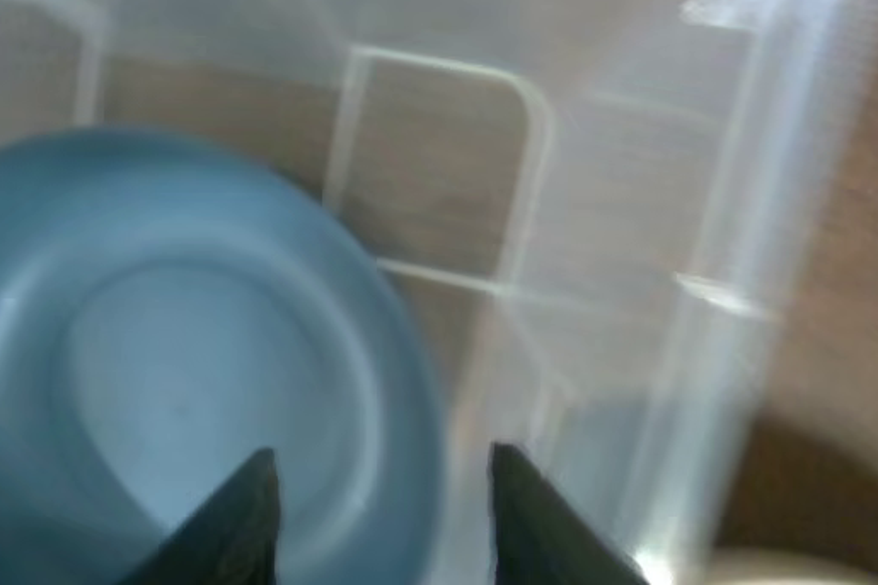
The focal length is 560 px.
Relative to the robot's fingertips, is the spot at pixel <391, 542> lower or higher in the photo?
lower
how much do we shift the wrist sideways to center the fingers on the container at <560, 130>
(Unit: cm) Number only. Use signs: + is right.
6.7
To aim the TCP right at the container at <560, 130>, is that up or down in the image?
up
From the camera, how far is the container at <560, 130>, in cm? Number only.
19.9
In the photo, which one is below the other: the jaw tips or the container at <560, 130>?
the jaw tips
